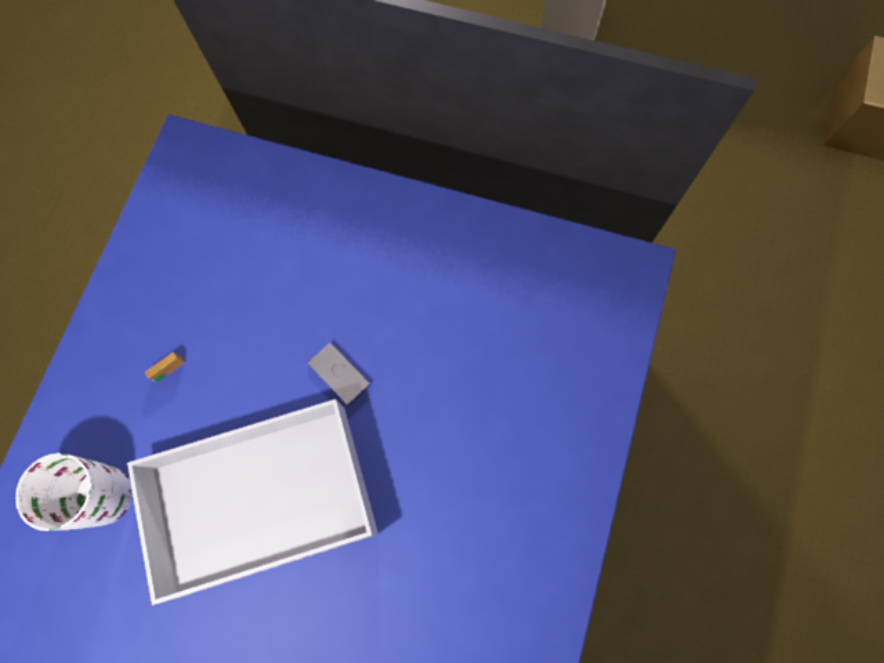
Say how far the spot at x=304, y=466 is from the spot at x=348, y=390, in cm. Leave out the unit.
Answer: 13.1
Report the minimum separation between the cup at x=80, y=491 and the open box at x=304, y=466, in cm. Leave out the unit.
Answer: 2.8
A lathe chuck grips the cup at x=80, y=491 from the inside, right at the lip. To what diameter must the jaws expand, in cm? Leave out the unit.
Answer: 9.4
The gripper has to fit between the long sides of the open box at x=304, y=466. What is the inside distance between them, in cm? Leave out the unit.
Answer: 18.6
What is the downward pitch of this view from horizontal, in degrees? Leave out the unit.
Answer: 74
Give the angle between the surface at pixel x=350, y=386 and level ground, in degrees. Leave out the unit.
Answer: 0
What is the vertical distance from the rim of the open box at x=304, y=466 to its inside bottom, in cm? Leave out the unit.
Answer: 7.2
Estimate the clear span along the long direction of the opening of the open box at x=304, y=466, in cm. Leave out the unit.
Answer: 29.5
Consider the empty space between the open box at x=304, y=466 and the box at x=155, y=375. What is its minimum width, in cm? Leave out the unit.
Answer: 12.7
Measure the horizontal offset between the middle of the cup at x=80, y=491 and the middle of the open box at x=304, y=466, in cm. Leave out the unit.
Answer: 24.0
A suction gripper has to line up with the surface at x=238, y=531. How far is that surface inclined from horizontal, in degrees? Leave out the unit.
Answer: 0
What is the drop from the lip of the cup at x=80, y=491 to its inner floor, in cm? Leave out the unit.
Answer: 13.1
